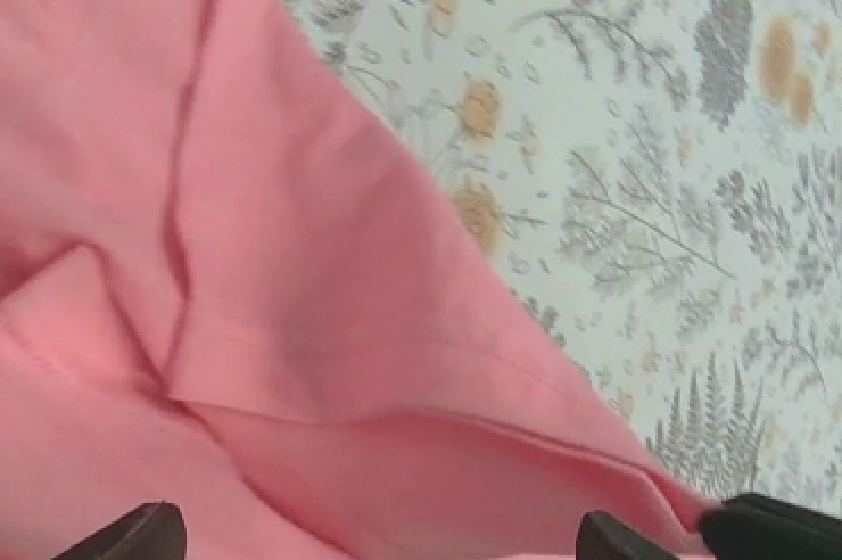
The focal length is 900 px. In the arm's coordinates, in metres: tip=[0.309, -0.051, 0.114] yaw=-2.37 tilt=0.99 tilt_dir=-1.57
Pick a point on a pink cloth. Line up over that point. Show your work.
Pink cloth: at (46, 249)
Where the gripper would land: (133, 443)
Gap right in the image ≈ -0.010 m
Gap up in the image ≈ 0.042 m
Image right, in the arm's axes = (cos(yaw), sin(yaw)) = (cos(-2.37), sin(-2.37)) = (-0.717, -0.697)
Image up, in the arm's axes = (-sin(yaw), cos(yaw)) = (0.697, -0.717)
Move = gap right × image right + gap up × image up = -0.010 × (-0.717, -0.697) + 0.042 × (0.697, -0.717) = (0.036, -0.023) m
New position = tip + move = (0.309, -0.051) + (0.036, -0.023) = (0.345, -0.074) m
Distance to move = √(0.036² + (-0.023)²) = 0.043 m
Already lined up (within 0.02 m)? 0.043 ≥ 0.02, so no
